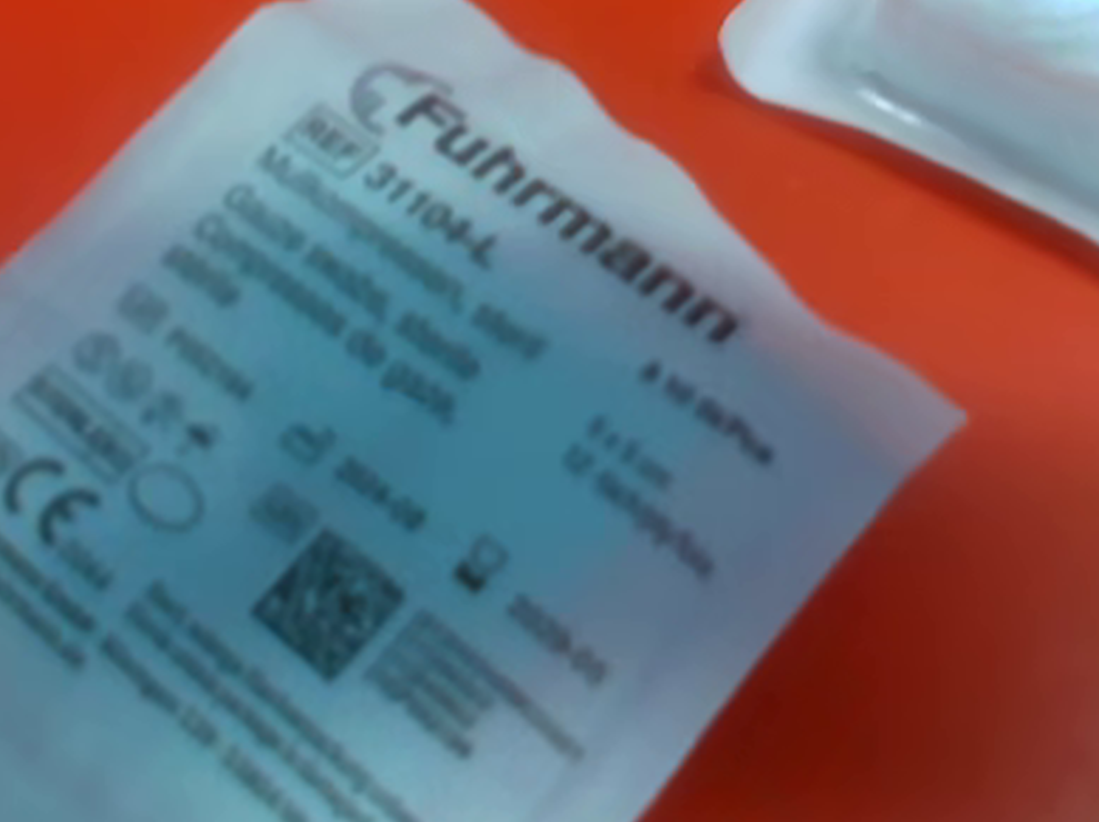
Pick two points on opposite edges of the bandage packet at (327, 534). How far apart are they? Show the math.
Real size ~ 6.9 cm
Edge pixels: (12, 259), (642, 809)
Size in the image = sqrt((642 - 12)**2 + (809 - 259)**2) = 836 px
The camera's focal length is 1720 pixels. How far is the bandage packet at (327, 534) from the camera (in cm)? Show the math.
Distance from the camera = focal length * real size / size in the image = 1720 * 6.9 / 836 = 14.2 cm
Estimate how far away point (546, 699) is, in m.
0.124
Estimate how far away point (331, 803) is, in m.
0.121
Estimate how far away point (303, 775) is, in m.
0.122
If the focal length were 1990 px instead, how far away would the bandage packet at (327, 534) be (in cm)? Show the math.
Distance from the camera = focal length * real size / size in the image = 1990 * 6.9 / 836 = 16.4 cm
